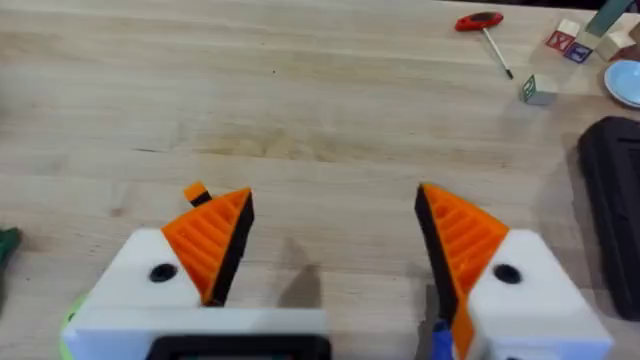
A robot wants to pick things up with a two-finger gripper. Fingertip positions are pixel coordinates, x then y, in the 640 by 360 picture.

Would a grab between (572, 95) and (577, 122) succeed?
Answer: No

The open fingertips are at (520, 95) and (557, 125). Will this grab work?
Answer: No

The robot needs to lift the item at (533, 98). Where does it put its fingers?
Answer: [[517, 81], [557, 106]]

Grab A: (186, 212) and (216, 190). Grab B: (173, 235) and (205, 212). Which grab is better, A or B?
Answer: A

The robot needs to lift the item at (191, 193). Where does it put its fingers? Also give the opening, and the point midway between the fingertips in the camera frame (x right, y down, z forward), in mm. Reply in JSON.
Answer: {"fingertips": [[184, 212], [219, 190]], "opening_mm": 42, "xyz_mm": [-130, 28, 390]}

